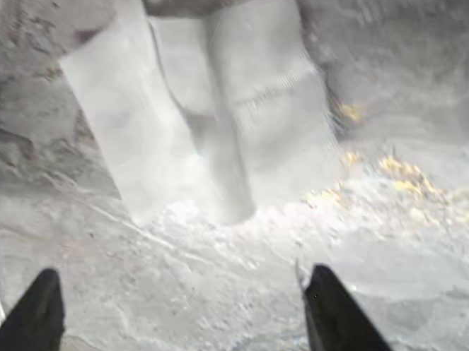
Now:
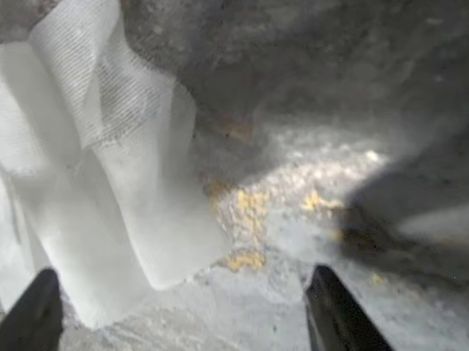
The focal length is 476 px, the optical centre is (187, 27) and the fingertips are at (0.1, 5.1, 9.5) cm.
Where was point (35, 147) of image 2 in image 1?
[208, 94]
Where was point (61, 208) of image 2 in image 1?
[215, 140]
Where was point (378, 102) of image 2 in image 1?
[449, 108]
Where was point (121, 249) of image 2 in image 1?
[242, 179]
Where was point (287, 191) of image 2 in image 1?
[372, 153]
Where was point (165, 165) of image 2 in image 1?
[291, 126]
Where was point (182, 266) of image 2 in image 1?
[282, 196]
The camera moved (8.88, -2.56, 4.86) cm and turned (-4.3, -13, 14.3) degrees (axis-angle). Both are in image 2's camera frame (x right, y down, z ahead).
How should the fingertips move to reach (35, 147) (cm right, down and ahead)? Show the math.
Match in image 1: (208, 94)
Lens distortion: small
With the camera's turn undone = (208, 94) rotated by (4.3, 13, -14.3) degrees = (330, 39)
Shift in x = 330 − 35 = 295 px
Pixels from centre = 330 − 187 = 143 px
Depth = (focal length × move right − pixels from centre × move ahead) ÷ shift = (476 × 8.88 − 143 × 4.86) ÷ 295 = (4226.88 − 694.98) ÷ 295 = 3531.9 ÷ 295 = 12.0 cm
Right of the camera ≈ -3.8 cm
Down from the camera ≈ 2.8 cm
Offset = (right, down, depth) − fingertips = (-3.8, 2.8, 12.0) − (0.1, 5.1, 9.5) = (-3.9, -2.3, 2.5) cm
Between the fingers? no
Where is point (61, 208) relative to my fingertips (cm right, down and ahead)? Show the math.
Match in image 1: (215, 140)
Lens distortion: small
With the camera's turn undone = (215, 140) rotated by (4.3, 13, -14.3) degrees = (348, 83)
Shift in x = 348 − 61 = 287 px
Pixels from centre = 348 − 187 = 161 px
Depth = (focal length × move right − pixels from centre × move ahead) ÷ shift = (476 × 8.88 − 161 × 4.86) ÷ 287 = (4226.88 − 782.46) ÷ 287 = 3444.42 ÷ 287 = 12.0 cm
Right of the camera ≈ -3.2 cm
Down from the camera ≈ 4.3 cm
Offset = (right, down, depth) − fingertips = (-3.2, 4.3, 12.0) − (0.1, 5.1, 9.5) = (-3.3, -0.8, 2.5) cm
Between the fingers? no
